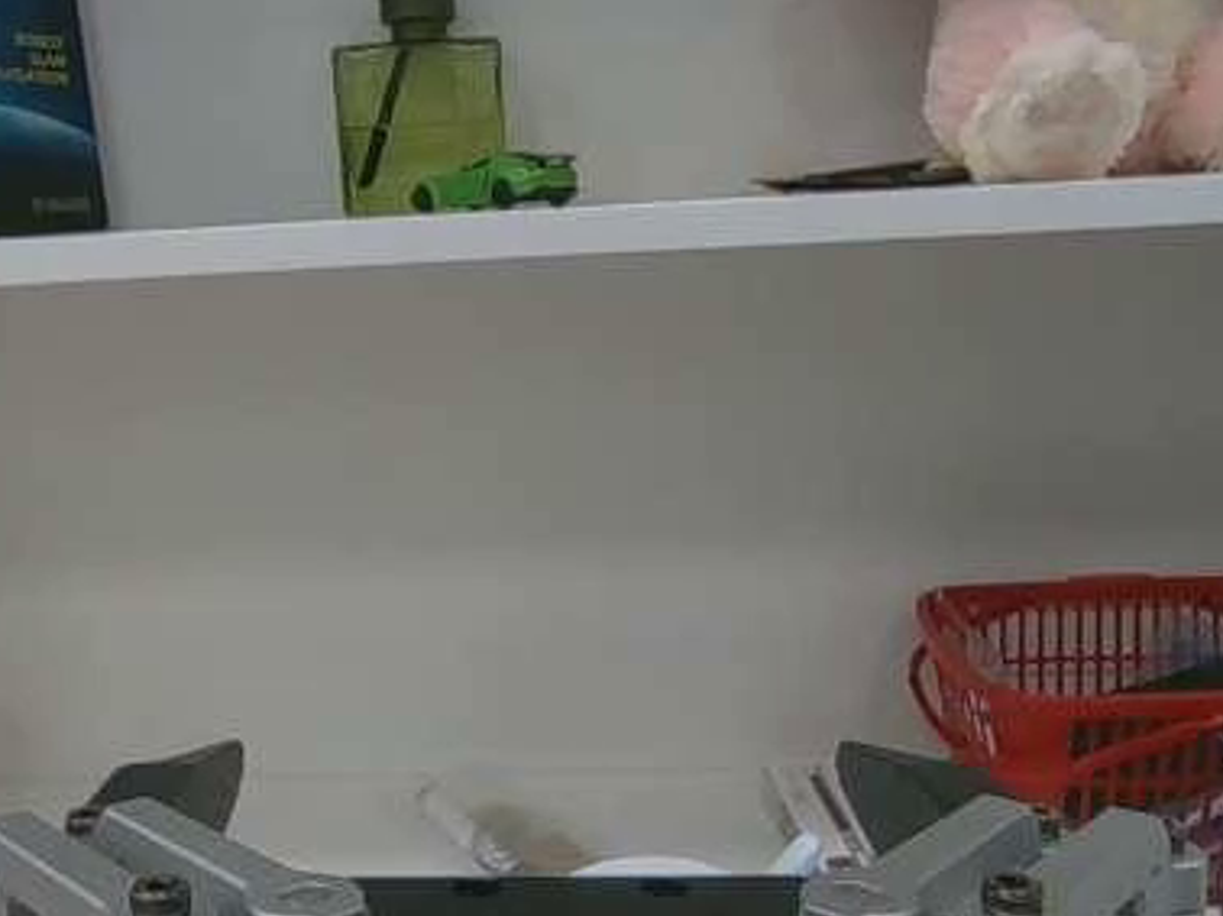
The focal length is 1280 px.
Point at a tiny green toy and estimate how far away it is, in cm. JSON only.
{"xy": [496, 176], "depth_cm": 51.1}
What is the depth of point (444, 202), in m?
0.51
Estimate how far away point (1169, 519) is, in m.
0.70
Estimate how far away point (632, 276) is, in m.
0.69
